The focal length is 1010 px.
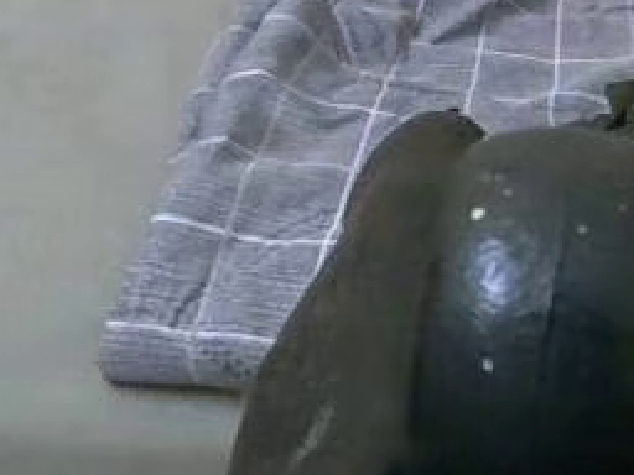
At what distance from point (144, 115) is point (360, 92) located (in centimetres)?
9.6

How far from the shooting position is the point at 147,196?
16.22 inches

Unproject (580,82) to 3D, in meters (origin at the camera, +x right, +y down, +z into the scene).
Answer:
(0.115, -0.067, 0.426)

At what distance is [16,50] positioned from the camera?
48.4cm

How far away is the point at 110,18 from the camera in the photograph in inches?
19.69

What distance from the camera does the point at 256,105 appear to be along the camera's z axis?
39.6cm

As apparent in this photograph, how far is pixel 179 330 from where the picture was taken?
0.339 meters

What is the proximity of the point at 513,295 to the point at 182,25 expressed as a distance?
17.81 inches

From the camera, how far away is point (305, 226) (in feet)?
1.190

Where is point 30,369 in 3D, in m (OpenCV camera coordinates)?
(-0.094, 0.043, 0.364)

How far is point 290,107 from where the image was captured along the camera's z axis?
15.87 inches

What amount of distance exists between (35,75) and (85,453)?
0.191 meters

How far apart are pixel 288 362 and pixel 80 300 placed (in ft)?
1.012

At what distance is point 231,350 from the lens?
0.335 metres

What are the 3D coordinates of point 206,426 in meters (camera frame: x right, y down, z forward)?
(-0.034, 0.060, 0.345)

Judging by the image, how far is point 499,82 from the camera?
1.409 feet
